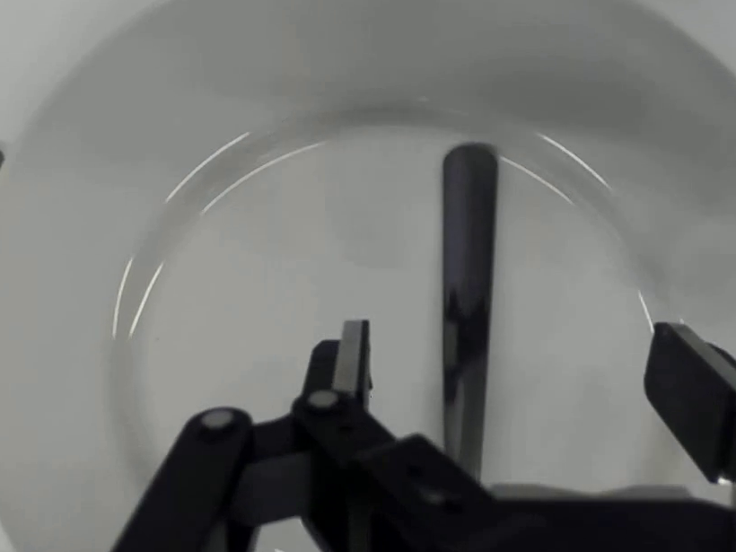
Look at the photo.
Query: Say how far the white plate @ x=83, y=249 is from point x=726, y=327. Tell me briefly.
Result: Around 0.198 m.
Query: i need the depth for the white plate @ x=83, y=249
Tell me briefly.
Result: Somewhere near 0.193 m.
Query: Find the distance between the dark-handled fork @ x=471, y=240 and the camera. Tell me briefly.
Result: Looks like 0.187 m.
Query: How much distance separates the camera from point x=602, y=394? Tell me briefly.
Result: Roughly 0.194 m from the viewpoint.
Query: What's the range from the camera to point x=360, y=118? Tell me briefly.
Result: 0.185 m, roughly.
